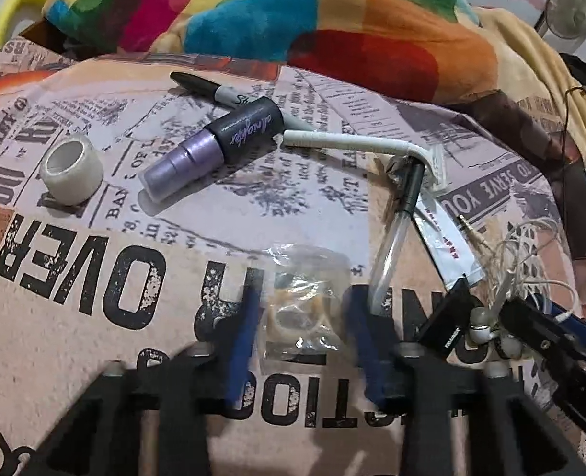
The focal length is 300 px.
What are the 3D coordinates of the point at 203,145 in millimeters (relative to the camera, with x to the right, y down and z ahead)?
(-46, -46, 140)

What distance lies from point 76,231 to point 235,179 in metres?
0.096

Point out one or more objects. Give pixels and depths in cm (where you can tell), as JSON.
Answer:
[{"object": "blanket", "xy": [304, 7], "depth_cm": 25.2}, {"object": "bed cover", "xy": [65, 295], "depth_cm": 11.1}, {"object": "clear crumpled bag", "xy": [304, 295]}]

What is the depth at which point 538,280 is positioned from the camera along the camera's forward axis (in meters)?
0.159

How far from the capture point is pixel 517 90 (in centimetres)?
27.1

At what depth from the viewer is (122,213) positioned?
0.138m

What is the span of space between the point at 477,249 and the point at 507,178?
106mm

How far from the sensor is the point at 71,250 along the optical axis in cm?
12.3

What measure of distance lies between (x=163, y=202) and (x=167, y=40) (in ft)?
1.013

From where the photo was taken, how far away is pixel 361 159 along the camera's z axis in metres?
0.182

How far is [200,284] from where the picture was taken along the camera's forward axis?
128 mm

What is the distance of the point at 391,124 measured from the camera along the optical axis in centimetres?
20.8

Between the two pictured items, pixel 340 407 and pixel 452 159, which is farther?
pixel 452 159

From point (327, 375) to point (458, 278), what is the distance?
0.087 m

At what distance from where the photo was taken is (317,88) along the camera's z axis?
0.707 feet

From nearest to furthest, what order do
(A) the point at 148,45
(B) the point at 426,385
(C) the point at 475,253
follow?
(B) the point at 426,385, (C) the point at 475,253, (A) the point at 148,45

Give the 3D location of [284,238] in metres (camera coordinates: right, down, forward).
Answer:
(-0.004, 0.000, 0.146)

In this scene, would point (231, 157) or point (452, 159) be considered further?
point (452, 159)
